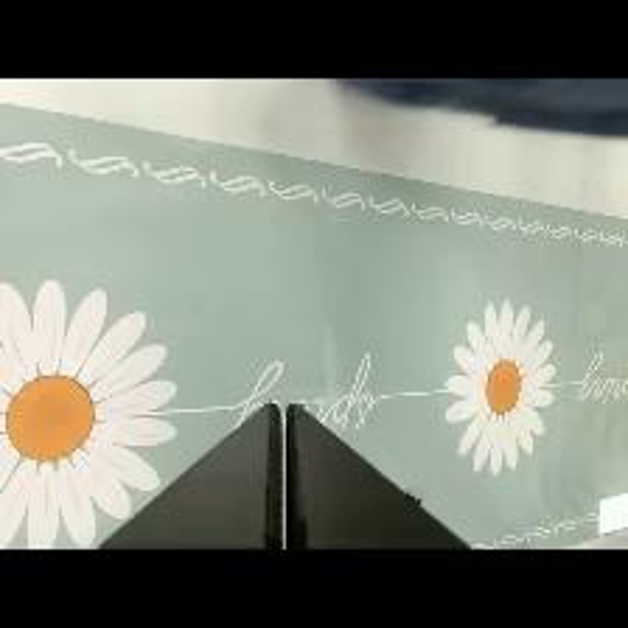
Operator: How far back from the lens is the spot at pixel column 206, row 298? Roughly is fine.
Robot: Depth: 33 centimeters.
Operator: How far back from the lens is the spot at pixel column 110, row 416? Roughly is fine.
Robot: Depth: 31 centimeters.
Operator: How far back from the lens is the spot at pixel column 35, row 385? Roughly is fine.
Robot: Depth: 29 centimeters.
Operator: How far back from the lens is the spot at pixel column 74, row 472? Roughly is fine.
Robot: Depth: 30 centimeters.
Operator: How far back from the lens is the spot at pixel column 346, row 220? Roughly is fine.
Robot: Depth: 38 centimeters.
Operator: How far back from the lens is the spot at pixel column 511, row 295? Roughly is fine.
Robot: Depth: 47 centimeters.
